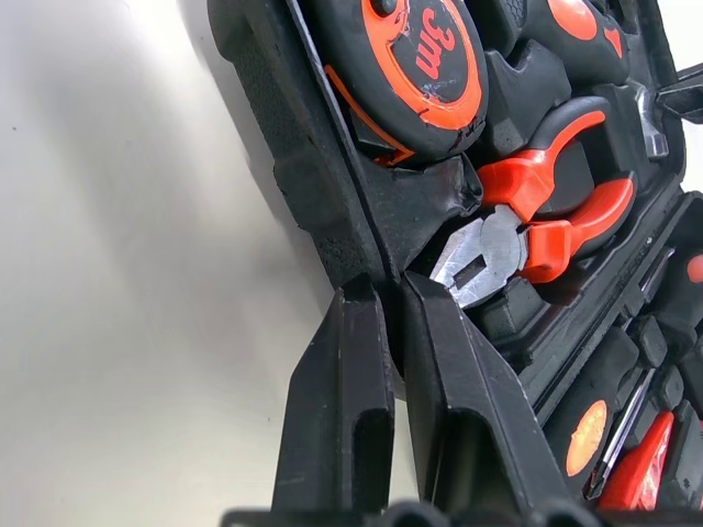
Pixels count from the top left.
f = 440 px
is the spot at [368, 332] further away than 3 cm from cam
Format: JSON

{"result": true}

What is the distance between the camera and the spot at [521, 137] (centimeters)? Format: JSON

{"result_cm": 13.2}

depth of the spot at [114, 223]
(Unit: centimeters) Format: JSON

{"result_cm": 9.3}

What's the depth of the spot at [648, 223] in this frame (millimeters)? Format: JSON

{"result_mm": 177}

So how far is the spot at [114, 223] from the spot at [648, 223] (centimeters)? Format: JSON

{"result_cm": 19.4}

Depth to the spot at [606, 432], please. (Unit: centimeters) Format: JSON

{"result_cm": 14.3}

